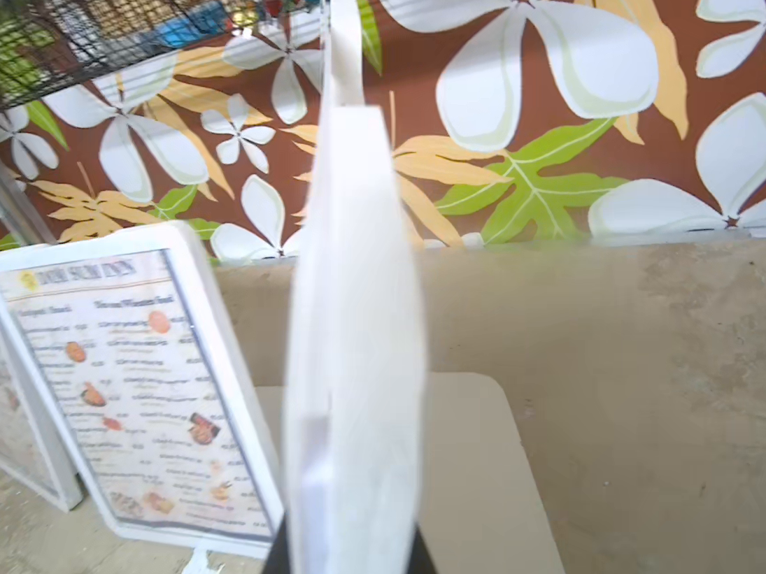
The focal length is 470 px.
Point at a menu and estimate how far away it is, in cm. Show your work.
Pixel: (101, 312)
Edge pixels: (79, 261), (183, 528)
Size in pixels = √((183 − 79)² + (528 − 261)²) = 287 px
Real size ≈ 18.9 cm
Distance = focal length × real size / size in pixels = 470 × 18.9 / 287 = 31.0 cm
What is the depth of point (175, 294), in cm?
24.7
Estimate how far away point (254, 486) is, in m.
0.28
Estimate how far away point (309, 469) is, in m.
0.05
